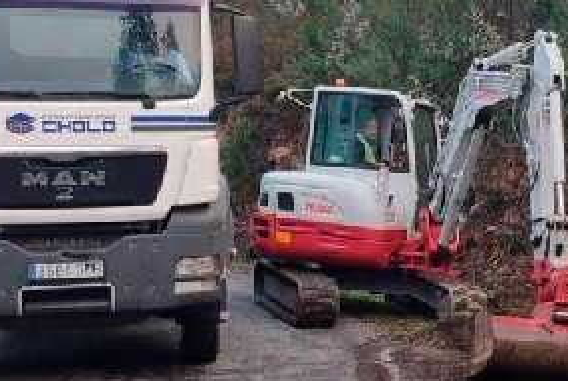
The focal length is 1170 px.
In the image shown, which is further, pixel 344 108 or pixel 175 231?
pixel 344 108

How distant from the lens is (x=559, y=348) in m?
9.13

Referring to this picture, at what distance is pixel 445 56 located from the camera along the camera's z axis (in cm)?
2165

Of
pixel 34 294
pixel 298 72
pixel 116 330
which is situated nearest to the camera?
pixel 34 294

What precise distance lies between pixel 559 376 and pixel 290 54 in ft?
66.7

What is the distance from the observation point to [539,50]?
1056 centimetres

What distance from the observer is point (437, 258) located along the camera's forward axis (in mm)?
13629

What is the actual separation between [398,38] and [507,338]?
47.4 ft

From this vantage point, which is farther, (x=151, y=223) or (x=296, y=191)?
(x=296, y=191)

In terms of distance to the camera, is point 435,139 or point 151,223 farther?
point 435,139

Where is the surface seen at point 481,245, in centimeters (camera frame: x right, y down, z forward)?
(316, 87, 1880)

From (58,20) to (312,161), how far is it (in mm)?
5288

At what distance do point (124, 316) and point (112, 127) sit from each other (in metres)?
1.79

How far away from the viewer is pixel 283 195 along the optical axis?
13.9 meters

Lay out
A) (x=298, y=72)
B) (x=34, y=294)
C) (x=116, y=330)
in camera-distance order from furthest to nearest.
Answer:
(x=298, y=72) → (x=116, y=330) → (x=34, y=294)

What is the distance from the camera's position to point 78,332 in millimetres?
12804

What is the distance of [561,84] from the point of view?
10186 millimetres

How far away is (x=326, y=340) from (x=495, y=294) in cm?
381

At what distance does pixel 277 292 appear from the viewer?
14.0 metres

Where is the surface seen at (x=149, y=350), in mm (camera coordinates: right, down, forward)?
(-1319, 1571, 11611)

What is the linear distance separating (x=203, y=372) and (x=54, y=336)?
2.87 metres

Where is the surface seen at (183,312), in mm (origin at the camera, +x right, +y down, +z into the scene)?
(-883, 1074, 10381)

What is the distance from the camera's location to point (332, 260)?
13.5m
